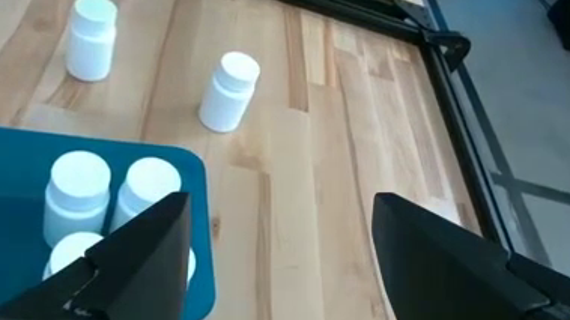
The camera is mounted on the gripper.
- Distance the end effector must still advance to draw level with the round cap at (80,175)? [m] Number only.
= 0.182
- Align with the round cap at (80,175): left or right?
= left
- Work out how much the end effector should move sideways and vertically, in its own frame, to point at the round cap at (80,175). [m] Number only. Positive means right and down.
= (-0.115, 0.075)
